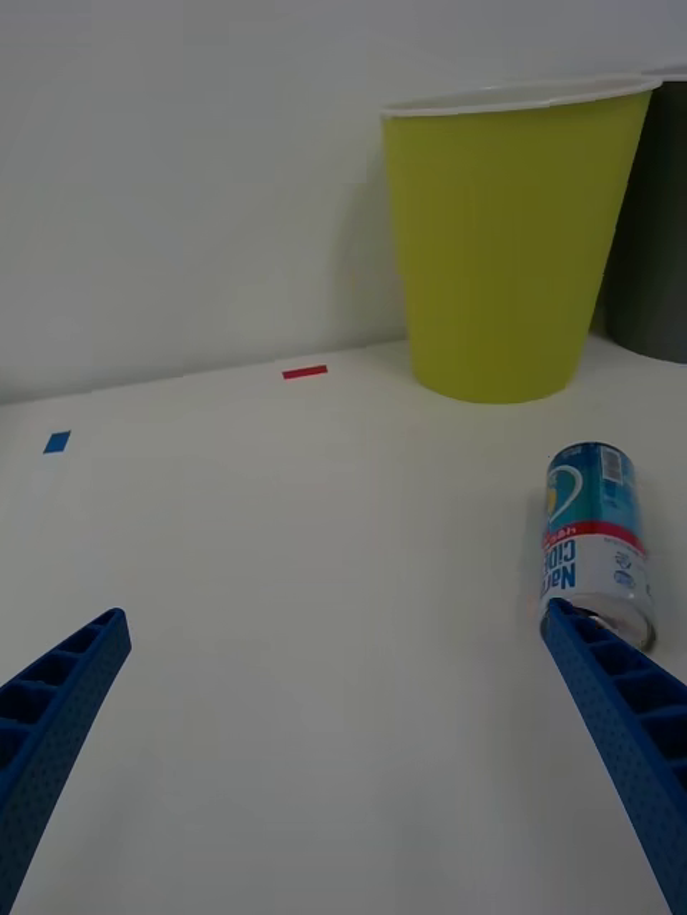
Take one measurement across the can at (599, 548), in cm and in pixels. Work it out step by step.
Real size ≈ 5.0 cm
Edge pixels: (543, 555), (643, 543)
Size in the image = √((643 - 543)² + (555 - 543)²) = 101 px
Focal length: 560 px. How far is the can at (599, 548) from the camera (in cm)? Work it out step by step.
Distance from the camera = focal length · real size / size in the image = 560 · 5.0 / 101 = 27.7 cm
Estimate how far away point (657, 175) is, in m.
0.450
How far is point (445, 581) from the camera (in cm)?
33.3
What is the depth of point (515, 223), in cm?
39.2
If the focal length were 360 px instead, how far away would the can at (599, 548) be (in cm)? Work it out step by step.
Distance from the camera = focal length · real size / size in the image = 360 · 5.0 / 101 = 17.8 cm
